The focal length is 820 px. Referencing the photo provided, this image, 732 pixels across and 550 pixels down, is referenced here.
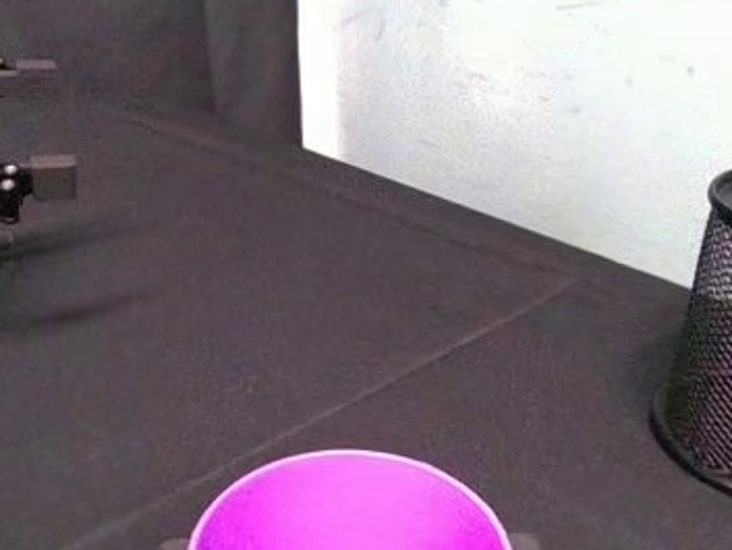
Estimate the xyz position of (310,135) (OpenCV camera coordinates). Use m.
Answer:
(-0.074, -0.180, 1.067)

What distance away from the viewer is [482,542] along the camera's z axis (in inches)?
6.11

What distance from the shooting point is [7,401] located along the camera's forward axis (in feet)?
1.117

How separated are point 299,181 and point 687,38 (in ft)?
1.126

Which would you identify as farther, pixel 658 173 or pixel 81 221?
pixel 658 173

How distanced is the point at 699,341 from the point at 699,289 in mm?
19

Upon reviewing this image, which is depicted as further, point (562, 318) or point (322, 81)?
point (322, 81)

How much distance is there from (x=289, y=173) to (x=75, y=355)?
10.73 inches

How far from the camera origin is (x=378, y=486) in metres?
0.166

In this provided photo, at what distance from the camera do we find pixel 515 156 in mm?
864

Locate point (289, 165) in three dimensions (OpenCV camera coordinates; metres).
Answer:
(-0.059, -0.084, 0.624)

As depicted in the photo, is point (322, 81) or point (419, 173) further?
point (322, 81)

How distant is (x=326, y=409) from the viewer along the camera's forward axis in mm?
342

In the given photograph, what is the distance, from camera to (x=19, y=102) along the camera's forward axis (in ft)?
2.654

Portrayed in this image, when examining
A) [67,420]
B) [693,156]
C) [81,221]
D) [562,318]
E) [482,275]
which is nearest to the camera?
[67,420]

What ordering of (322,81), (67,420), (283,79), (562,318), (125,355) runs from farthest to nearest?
(322,81) > (283,79) > (562,318) > (125,355) > (67,420)

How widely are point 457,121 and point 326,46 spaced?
0.761ft

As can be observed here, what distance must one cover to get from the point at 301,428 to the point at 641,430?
135 mm

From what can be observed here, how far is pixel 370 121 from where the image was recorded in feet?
3.388

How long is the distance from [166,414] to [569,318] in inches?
7.97

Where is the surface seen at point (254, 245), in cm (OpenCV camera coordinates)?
(-6.8, -1.7, 49.2)

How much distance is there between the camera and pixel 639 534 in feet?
0.920

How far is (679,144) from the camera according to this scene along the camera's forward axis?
720 mm
